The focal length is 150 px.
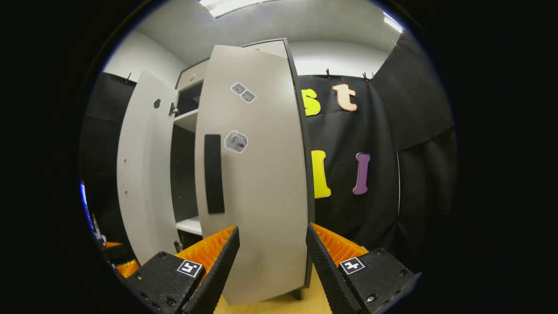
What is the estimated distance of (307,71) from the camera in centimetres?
100.1

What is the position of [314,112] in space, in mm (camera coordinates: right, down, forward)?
(231, -333, 919)

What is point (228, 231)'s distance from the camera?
12.6cm

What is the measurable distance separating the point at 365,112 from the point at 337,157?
451 millimetres

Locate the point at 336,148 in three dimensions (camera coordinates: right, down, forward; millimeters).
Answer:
(340, -66, 850)

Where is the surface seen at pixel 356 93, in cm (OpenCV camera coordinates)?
(58.7, -56.5, 90.8)

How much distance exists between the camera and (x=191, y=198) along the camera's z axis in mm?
534

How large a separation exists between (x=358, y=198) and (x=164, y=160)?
1.012 metres

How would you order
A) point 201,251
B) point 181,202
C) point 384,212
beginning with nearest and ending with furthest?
point 201,251 < point 181,202 < point 384,212

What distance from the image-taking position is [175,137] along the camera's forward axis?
0.478 m

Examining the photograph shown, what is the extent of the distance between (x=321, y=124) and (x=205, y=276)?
3.139ft

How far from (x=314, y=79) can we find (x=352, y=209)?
1053 mm

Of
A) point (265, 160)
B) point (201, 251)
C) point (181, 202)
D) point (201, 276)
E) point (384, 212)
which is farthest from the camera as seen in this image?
point (384, 212)

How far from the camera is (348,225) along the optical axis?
0.774 metres

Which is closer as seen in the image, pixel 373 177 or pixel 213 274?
pixel 213 274

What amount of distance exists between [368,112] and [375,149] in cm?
30.7

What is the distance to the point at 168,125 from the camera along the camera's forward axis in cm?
43.2

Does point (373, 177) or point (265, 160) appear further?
point (373, 177)

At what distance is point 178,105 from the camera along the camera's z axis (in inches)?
19.01

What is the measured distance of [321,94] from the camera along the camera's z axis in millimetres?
932

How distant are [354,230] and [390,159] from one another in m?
0.590

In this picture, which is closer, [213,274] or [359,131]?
[213,274]

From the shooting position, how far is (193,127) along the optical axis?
559 mm
